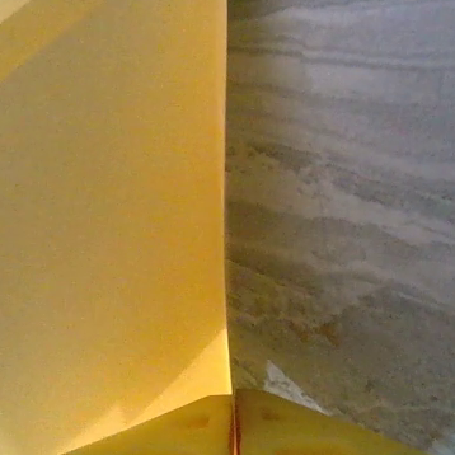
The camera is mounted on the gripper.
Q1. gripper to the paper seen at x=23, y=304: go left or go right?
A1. left

